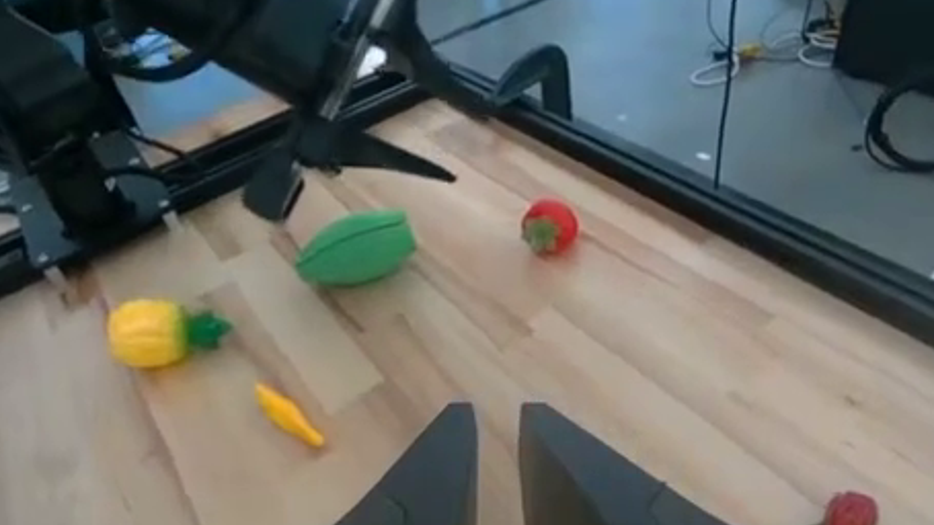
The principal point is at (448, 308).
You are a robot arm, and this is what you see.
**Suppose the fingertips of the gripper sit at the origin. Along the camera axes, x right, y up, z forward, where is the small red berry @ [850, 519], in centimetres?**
(17.3, -7.6, 18.6)

